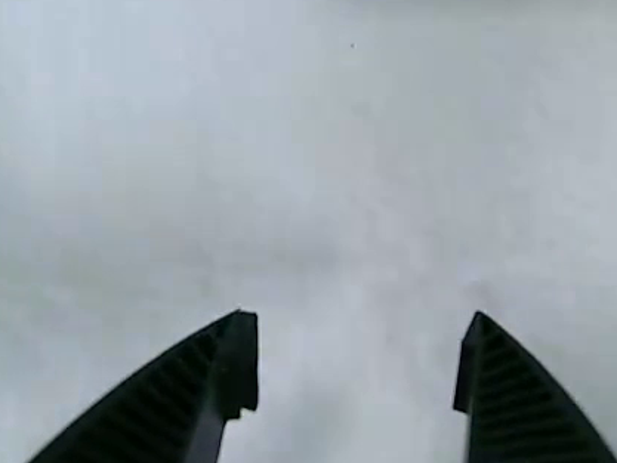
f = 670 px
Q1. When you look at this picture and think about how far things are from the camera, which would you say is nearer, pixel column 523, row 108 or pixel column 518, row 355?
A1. Pixel column 518, row 355 is nearer the lens.

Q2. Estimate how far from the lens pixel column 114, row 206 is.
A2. Somewhere near 163 millimetres.

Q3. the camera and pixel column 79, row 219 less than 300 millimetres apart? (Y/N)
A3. Y

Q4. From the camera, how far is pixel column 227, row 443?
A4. 162 millimetres.

